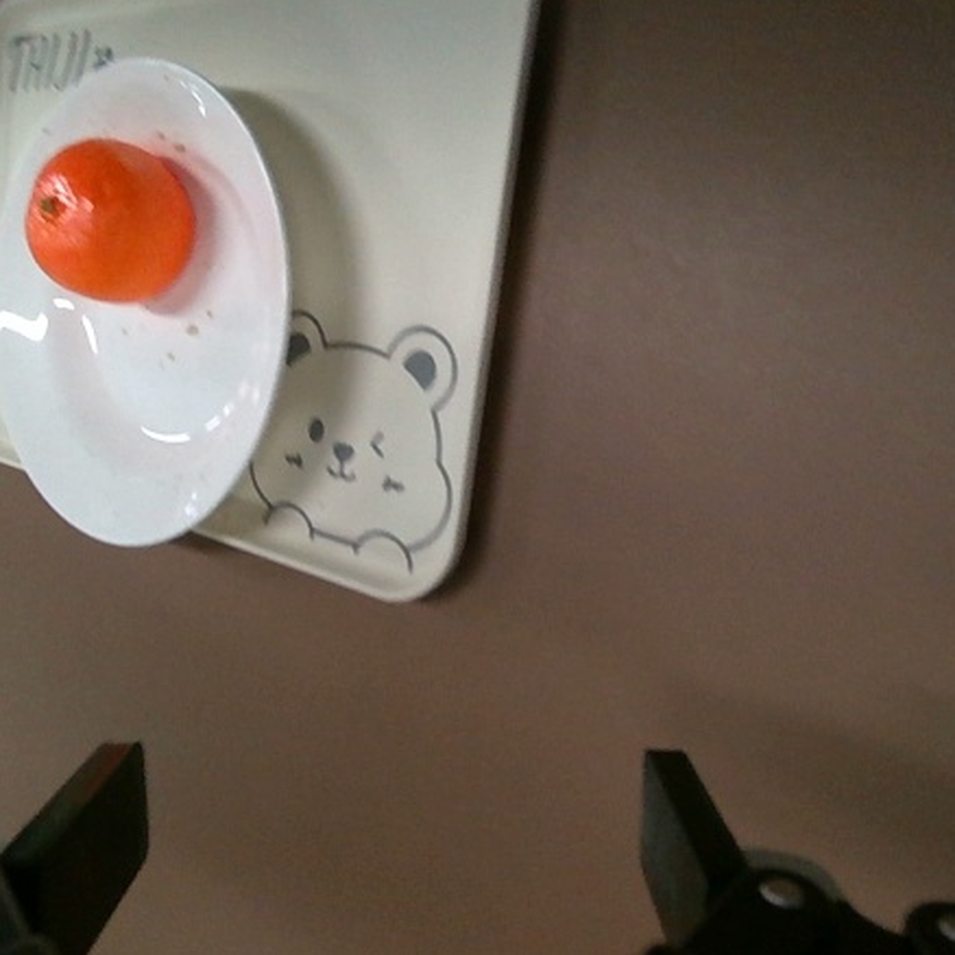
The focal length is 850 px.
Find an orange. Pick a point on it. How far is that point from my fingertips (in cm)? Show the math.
Where the fingertips would meet: pixel (401, 768), depth ~ 16.4 cm
Orange: pixel (107, 221), depth ~ 37.4 cm
Forward = object depth - fingertip depth = 37.4 - 16.4 = 21.0 cm
Right of the fingertips ~ -14.5 cm
Down from the fingertips ~ -16.7 cm
Straight-line distance = sqrt(forward**2 + right**2 + down**2) = sqrt(21.0**2 + (-14.5)**2 + (-16.7)**2) = 30.5 cm
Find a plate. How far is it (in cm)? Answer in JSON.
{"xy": [158, 448], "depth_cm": 44.0}
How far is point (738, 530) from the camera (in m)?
0.28
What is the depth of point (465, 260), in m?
0.33
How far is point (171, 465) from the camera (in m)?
0.43
